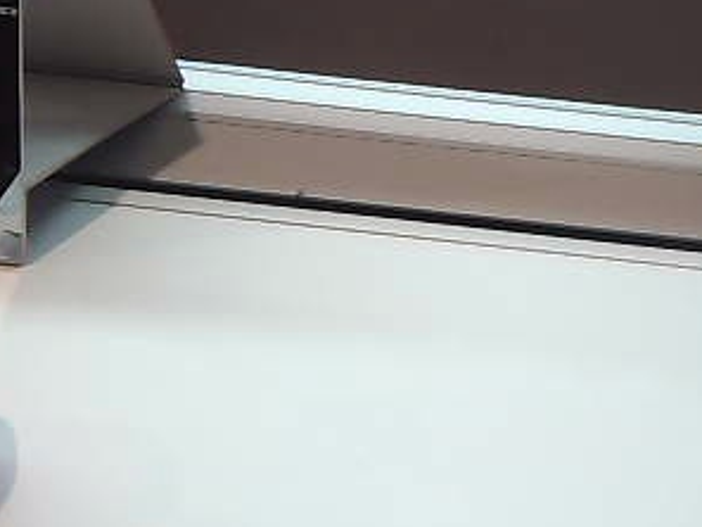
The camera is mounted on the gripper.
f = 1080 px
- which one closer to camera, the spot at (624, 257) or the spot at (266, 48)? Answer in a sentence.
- Weighing the spot at (624, 257) against the spot at (266, 48) for camera distance, the nearer is the spot at (624, 257).
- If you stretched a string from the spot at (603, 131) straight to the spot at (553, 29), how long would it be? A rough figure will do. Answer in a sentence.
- The spot at (603, 131) and the spot at (553, 29) sit about 68 millimetres from each other.
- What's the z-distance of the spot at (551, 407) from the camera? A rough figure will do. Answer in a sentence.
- From the lens, the spot at (551, 407) is about 381 millimetres away.
